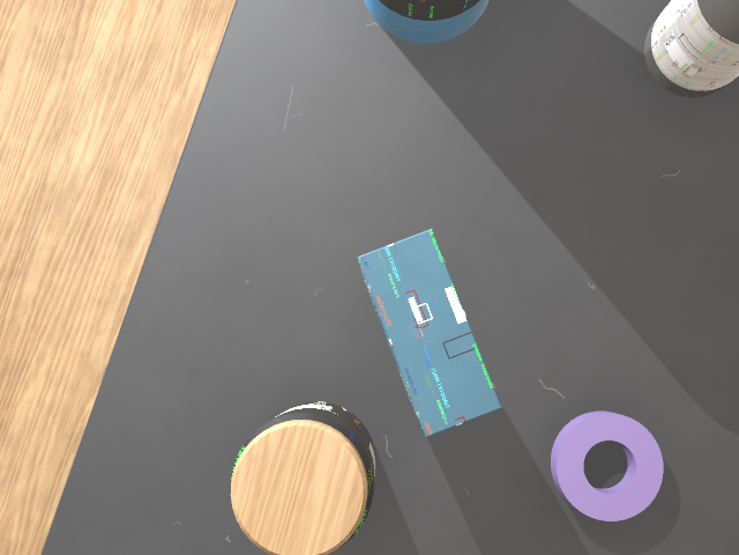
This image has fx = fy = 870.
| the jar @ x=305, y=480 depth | 0.431m |
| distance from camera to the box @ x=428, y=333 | 0.393m |
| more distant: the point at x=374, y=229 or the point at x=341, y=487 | the point at x=374, y=229 |
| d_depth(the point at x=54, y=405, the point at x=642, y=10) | 0.848m |
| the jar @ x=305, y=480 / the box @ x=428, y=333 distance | 0.103m |
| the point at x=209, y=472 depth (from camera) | 0.554m |
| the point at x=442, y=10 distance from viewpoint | 0.520m |
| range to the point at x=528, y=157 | 0.566m |
